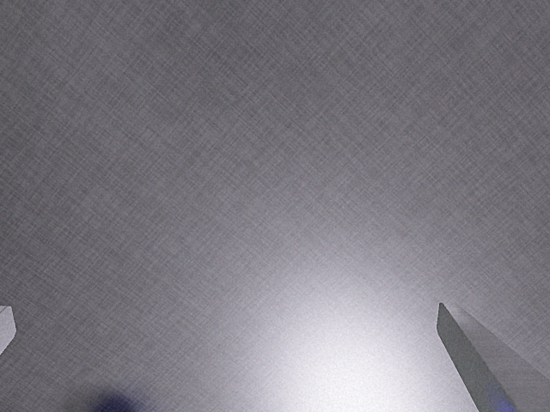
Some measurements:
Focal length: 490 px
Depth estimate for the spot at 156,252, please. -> 27.1 centimeters.
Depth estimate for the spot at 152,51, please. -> 23.7 centimeters.
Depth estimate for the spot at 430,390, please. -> 30.8 centimeters.
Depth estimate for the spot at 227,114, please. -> 24.8 centimeters.
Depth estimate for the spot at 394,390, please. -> 30.7 centimeters.
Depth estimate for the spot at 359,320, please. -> 29.0 centimeters.
